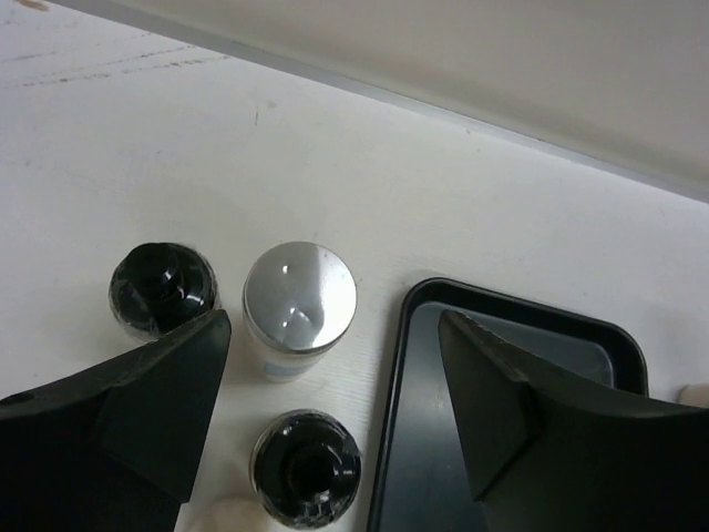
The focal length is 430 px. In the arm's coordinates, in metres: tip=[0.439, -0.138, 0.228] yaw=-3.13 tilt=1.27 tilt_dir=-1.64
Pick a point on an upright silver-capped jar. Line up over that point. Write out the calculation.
Upright silver-capped jar: at (299, 297)
Spot straight below the gripper: (301, 359)
Error right in the image ≈ -0.004 m
Error up in the image ≈ 0.029 m
Image right, in the arm's axes = (cos(yaw), sin(yaw)) = (cos(-3.13), sin(-3.13)) = (-1.000, -0.012)
Image up, in the arm's axes = (-sin(yaw), cos(yaw)) = (0.012, -1.000)
Move = error right × image right + error up × image up = -0.004 × (-1.000, -0.012) + 0.029 × (0.012, -1.000) = (0.004, -0.029) m
Goal = tip + move = (0.439, -0.138) + (0.004, -0.029) = (0.443, -0.167) m
Distance to move = √(0.004² + (-0.029)²) = 0.029 m
Lined up to begin with (within 0.02 m)? 0.029 ≥ 0.02, so no
